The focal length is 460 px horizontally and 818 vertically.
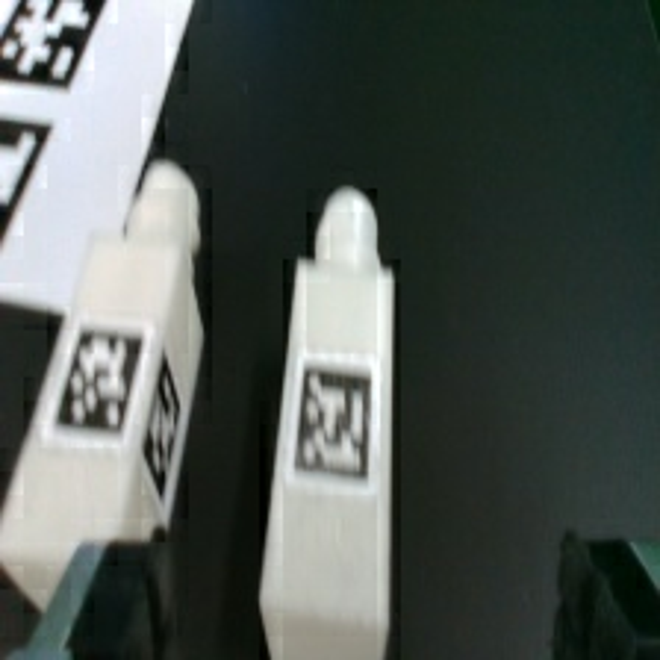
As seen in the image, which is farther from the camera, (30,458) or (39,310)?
(39,310)

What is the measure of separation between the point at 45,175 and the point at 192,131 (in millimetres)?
62

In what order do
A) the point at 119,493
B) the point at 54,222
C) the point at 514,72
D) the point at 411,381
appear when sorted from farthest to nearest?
the point at 514,72 > the point at 54,222 > the point at 411,381 > the point at 119,493

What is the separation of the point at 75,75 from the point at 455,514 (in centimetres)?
20.4

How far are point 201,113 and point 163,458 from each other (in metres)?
0.11

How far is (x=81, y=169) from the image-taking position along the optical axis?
20.0cm

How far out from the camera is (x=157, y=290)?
0.14 meters

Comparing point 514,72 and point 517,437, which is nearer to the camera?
point 517,437

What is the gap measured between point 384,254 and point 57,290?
12.5cm

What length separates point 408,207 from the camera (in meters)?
0.19

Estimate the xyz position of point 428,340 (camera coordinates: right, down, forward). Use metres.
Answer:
(0.034, 0.003, 0.170)

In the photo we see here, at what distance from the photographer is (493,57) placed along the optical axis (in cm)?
22.8

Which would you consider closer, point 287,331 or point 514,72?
point 287,331

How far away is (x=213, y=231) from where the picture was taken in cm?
18.8

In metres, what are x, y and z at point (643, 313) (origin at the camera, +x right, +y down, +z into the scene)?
(0.116, -0.002, 0.175)

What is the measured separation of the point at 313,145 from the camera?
8.11 inches

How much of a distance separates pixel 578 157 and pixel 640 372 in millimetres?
63

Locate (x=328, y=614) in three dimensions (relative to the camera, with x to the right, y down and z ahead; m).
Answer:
(-0.001, 0.037, 0.106)

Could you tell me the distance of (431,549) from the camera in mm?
143

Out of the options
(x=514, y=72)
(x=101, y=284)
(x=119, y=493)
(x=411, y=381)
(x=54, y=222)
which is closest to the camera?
(x=119, y=493)

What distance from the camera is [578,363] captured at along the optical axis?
0.17 m

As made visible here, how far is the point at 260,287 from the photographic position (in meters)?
0.18

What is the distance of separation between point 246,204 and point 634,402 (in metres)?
0.15
